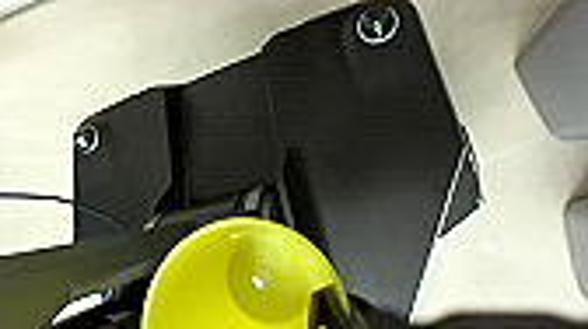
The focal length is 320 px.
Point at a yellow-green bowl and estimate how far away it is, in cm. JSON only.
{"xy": [232, 285], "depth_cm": 16.9}
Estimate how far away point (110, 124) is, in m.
0.593
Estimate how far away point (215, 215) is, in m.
0.375
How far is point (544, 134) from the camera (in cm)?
61.3
